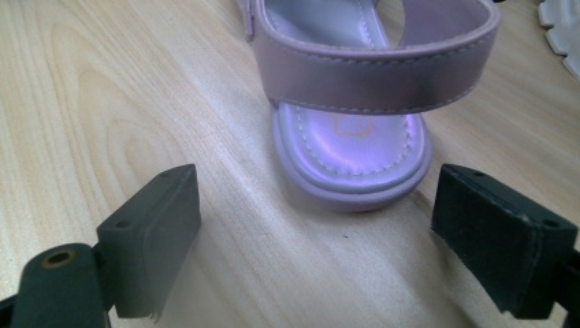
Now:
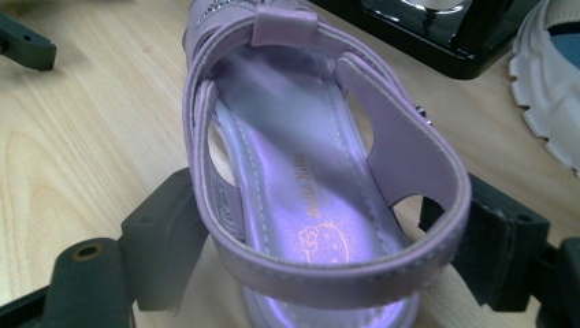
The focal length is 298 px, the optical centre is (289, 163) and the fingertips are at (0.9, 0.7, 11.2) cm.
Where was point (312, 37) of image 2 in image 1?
out of view
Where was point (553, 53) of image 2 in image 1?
out of view
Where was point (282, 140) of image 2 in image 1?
[315, 33]
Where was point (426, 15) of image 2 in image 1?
out of view
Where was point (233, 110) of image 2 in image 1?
[269, 6]
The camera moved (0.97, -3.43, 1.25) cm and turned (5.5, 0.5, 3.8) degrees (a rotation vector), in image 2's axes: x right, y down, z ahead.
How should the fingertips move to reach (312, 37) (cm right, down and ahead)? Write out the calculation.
Match in image 1: out of view, so can't triangulate
Estimated depth ≈ 8.8 cm
Right of the camera = (x − centre x) × depth / focal length = (312 − 289) × 8.8 / 298 = 0.7 cm
Down from the camera = (y − centre y) × depth / focal length = (37 − 163) × 8.8 / 298 = -3.7 cm
Offset = (right, down, depth) − fingertips = (0.7, -3.7, 8.8) − (0.9, 0.7, 11.2) = (-0.2, -4.4, -2.4) cm
Between the fingers? no
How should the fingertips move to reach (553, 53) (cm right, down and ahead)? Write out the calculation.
Match in image 1: out of view, so can't triangulate
Estimated depth ≈ 13.0 cm
Right of the camera = (x − centre x) × depth / focal length = (553 − 289) × 13.0 / 298 = 11.5 cm
Down from the camera = (y − centre y) × depth / focal length = (53 − 163) × 13.0 / 298 = -4.8 cm
Offset = (right, down, depth) − fingertips = (11.5, -4.8, 13.0) − (0.9, 0.7, 11.2) = (10.6, -5.5, 1.8) cm
Between the fingers? no
